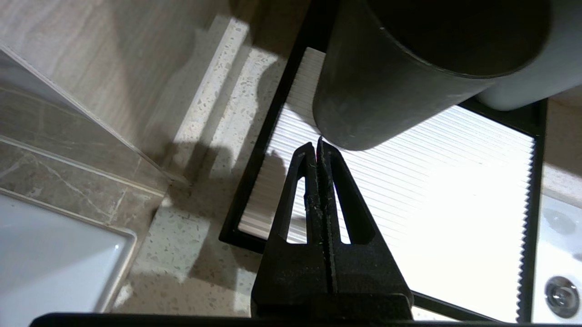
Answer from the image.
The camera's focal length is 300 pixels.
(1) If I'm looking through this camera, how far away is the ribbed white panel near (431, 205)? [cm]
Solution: Around 21.2 centimeters.
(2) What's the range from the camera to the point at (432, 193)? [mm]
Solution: Around 214 millimeters.
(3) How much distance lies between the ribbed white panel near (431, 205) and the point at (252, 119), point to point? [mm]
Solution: Around 156 millimeters.
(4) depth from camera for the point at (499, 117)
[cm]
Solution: Around 24.6 centimeters.
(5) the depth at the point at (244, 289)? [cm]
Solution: Around 23.8 centimeters.
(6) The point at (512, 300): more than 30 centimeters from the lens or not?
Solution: No.
